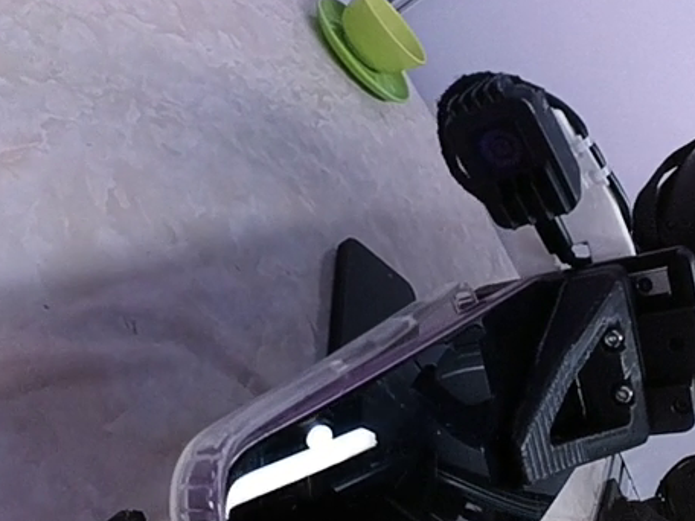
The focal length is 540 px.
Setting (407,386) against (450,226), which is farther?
(450,226)

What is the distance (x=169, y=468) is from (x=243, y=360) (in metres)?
0.07

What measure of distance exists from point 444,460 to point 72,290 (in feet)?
0.48

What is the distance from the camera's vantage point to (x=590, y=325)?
0.512 feet

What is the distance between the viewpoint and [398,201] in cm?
46.0

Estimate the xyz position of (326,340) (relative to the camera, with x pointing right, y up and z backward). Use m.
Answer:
(-0.011, -0.043, -0.289)

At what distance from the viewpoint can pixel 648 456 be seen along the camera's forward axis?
66.6 centimetres

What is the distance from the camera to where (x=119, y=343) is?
0.616ft

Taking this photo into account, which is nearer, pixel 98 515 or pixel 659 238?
pixel 98 515

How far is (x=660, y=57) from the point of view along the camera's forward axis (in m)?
0.60

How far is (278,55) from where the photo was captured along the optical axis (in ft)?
1.38

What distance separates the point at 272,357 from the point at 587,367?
0.14m

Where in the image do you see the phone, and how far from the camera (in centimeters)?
(386,520), 9.4 centimeters

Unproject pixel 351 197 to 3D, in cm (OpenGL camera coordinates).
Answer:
(0.3, 4.6, -39.3)

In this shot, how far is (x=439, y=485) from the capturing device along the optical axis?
109mm

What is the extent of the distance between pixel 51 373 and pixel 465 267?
41.7 cm

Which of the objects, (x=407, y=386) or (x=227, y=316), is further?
(x=227, y=316)

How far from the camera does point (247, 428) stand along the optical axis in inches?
3.24
